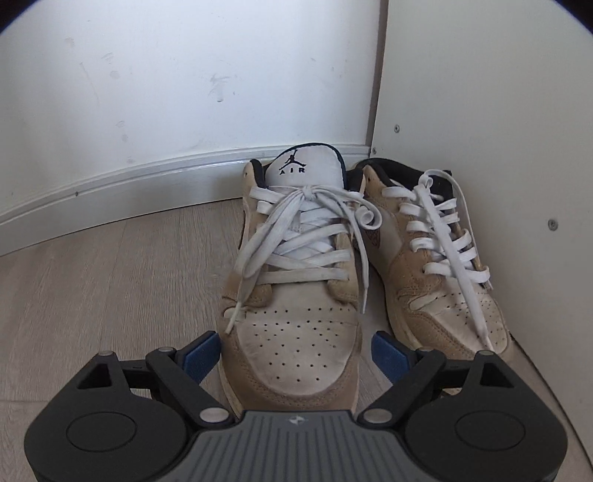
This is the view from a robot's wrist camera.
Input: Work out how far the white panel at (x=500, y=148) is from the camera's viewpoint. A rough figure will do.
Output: 18 cm
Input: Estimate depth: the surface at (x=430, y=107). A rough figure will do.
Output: 24 cm
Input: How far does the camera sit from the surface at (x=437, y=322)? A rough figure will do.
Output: 16 cm
